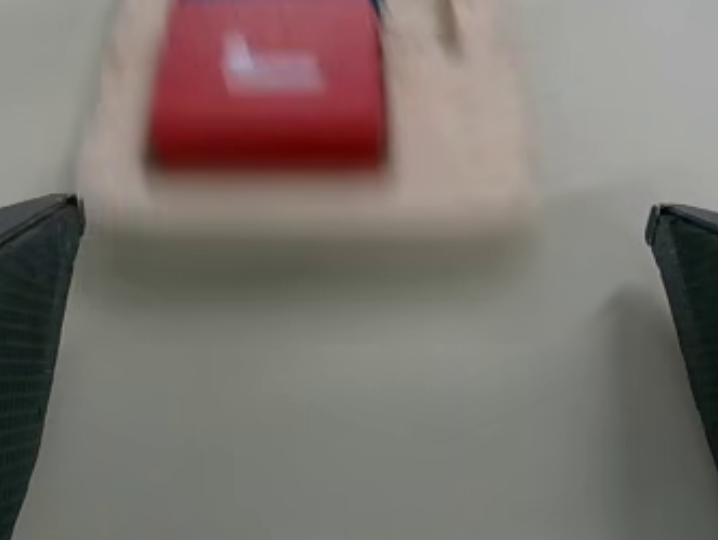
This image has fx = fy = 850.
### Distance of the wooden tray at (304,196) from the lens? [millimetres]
Roughly 100 mm from the viewpoint.

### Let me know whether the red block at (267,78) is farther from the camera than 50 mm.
Yes

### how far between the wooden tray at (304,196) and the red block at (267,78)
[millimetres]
Roughly 16 mm.

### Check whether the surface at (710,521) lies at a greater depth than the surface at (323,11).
No

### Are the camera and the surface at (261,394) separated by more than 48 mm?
Yes

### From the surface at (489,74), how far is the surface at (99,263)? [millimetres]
I get 56 mm.

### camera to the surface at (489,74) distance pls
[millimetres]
About 110 mm from the camera.

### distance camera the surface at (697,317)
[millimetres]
98 mm.

